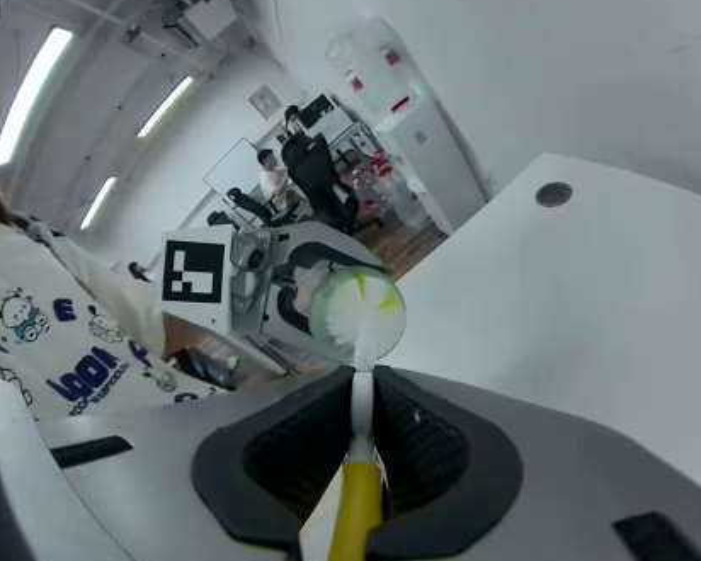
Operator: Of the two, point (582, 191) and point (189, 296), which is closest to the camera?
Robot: Point (189, 296)
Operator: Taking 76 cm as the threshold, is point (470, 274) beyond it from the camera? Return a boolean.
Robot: False
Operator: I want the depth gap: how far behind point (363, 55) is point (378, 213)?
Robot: About 136.7 cm
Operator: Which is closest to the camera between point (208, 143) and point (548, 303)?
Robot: Point (548, 303)
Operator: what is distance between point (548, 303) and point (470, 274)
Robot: About 14.0 cm
